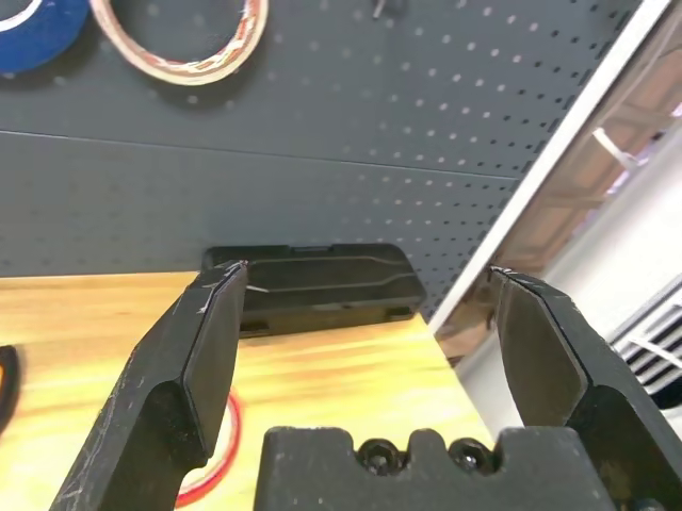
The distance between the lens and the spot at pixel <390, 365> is 36.0cm.
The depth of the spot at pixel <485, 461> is 6.3cm.
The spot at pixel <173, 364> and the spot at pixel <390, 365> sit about 29.5cm from each other.
